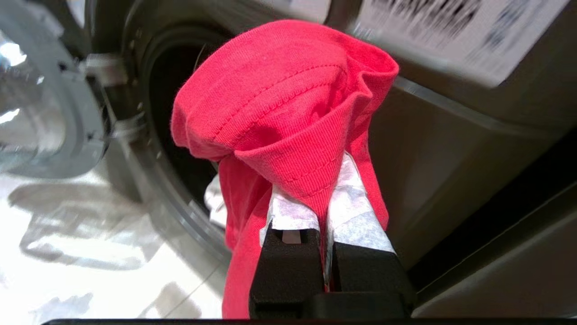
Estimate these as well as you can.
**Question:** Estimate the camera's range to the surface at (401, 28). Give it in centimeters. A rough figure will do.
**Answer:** ~20 cm.

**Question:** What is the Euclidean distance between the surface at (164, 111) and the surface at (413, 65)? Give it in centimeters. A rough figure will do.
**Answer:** ~51 cm.

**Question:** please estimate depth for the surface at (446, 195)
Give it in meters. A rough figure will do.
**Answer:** ~0.26 m.

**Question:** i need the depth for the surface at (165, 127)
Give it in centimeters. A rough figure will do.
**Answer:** ~60 cm.

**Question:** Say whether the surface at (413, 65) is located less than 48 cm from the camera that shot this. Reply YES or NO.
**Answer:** YES.

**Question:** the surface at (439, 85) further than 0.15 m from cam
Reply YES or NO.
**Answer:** YES.

